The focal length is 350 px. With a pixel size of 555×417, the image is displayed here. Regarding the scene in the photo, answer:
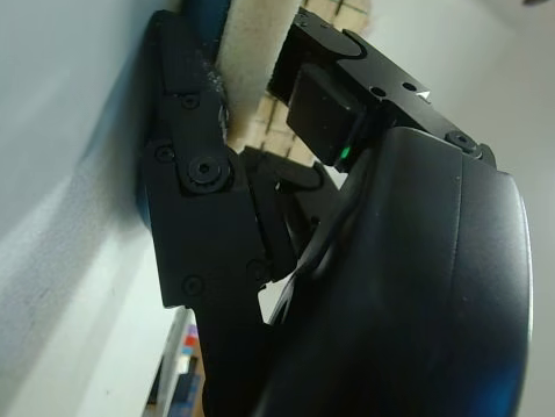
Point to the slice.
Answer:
[258,4]

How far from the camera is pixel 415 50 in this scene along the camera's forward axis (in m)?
3.21

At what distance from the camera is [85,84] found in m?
0.07

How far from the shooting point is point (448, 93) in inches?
130.84

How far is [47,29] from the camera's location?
0.06m

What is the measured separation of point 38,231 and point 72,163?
0.02 m

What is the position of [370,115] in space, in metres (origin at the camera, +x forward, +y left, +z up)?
(0.095, -0.026, 0.025)

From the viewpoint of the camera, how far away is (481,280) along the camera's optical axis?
5.8cm

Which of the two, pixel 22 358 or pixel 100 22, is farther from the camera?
pixel 22 358

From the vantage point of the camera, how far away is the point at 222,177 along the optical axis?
7.9 cm

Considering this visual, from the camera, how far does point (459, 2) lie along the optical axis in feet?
10.26

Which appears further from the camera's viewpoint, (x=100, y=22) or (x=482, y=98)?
(x=482, y=98)

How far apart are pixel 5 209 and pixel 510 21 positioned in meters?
4.05

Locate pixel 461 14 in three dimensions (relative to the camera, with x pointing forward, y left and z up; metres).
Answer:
(3.151, -1.685, 1.776)

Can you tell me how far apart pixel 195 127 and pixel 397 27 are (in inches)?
143.83

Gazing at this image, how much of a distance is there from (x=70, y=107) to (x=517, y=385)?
3.72 inches

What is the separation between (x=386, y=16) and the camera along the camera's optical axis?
122.93 inches

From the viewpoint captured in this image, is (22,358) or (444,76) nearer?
(22,358)
